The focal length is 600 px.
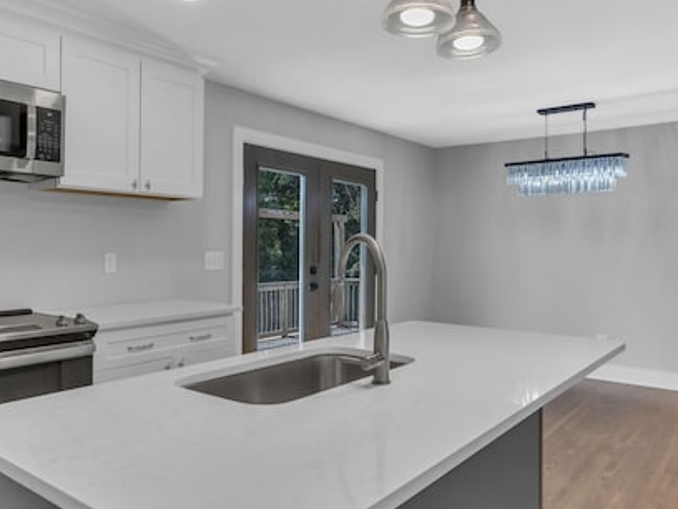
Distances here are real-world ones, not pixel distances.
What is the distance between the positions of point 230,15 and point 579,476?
3018 millimetres

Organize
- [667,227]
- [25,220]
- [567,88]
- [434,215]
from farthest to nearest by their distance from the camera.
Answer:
[434,215] → [667,227] → [567,88] → [25,220]

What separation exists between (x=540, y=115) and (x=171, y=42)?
3.08 meters

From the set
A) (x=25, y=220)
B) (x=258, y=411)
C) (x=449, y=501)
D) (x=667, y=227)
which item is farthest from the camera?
(x=667, y=227)

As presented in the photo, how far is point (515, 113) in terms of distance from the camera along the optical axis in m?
4.87

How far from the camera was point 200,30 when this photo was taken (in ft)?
9.85

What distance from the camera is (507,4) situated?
269 cm

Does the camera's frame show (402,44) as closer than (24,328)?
No

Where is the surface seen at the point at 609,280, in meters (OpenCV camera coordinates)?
(2.44, 0.23, 5.50)

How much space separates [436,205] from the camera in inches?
257

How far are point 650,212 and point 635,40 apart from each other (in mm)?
2537

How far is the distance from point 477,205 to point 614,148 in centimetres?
138

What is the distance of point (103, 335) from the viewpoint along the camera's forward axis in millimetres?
2730

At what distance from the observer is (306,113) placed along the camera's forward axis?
4.72 meters

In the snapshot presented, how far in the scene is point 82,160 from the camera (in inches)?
113

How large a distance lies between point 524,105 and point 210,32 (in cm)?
261

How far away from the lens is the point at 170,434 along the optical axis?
1222 millimetres

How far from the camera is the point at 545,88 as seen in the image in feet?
13.5

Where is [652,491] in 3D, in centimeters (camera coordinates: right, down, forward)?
(160, 121, 314)

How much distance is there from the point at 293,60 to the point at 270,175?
1166 mm

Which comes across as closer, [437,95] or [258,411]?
[258,411]

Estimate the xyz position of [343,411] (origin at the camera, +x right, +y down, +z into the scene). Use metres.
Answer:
(0.01, 0.37, 1.41)

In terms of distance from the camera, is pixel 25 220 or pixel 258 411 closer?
pixel 258 411
